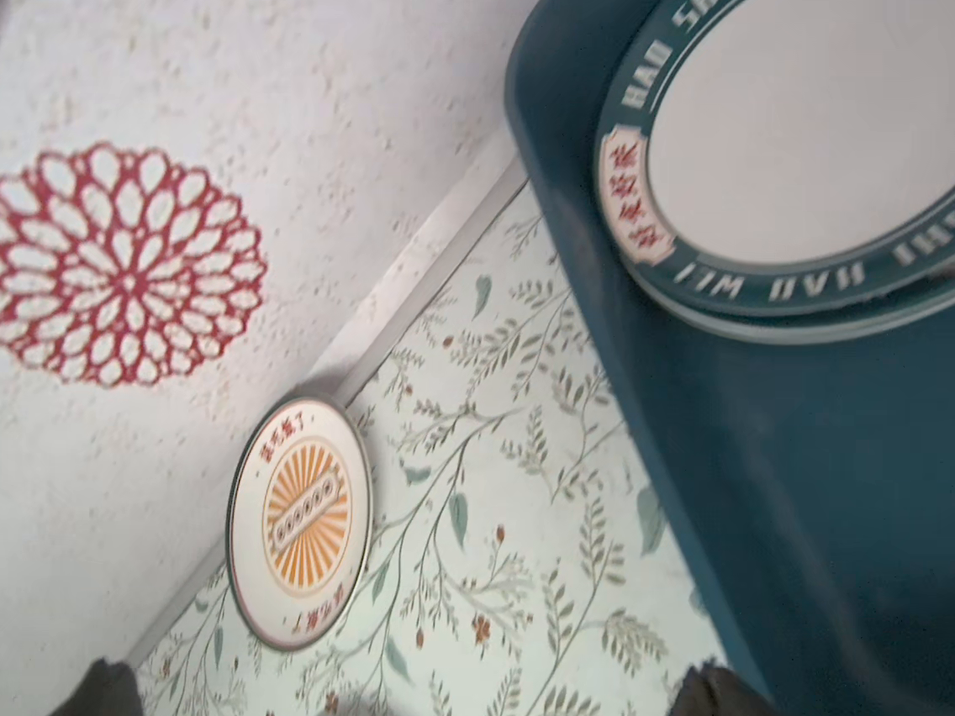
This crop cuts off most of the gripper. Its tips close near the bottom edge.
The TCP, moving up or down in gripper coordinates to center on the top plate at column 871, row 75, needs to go 8.8 cm up.
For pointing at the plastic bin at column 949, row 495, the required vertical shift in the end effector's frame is down.
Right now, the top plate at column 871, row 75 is 28.6 cm from the gripper tips.
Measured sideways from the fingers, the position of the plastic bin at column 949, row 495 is 19.1 cm to the right.
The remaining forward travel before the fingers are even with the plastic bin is 9.8 cm.
